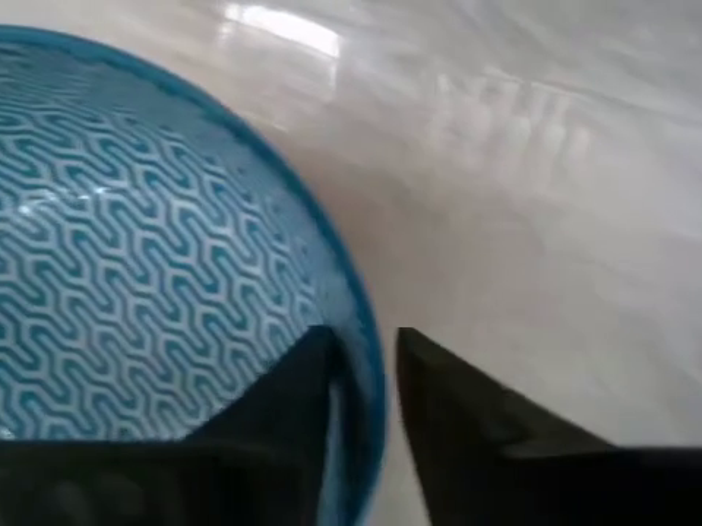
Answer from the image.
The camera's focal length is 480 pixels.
Q1. Taking 30 millimeters as the threshold, is the point at [550, 415] beyond it from the camera?
A1. Yes

Q2. Depth estimate for the point at [347, 40], please. Report lengths in mm. Reply in plain English.
A2. Estimated at 132 millimeters.

Q3. Taking depth into account, what's the distance between the point at [429, 69] and the point at [550, 415], in mm? Reply in plain English.
A3. Around 102 millimeters.

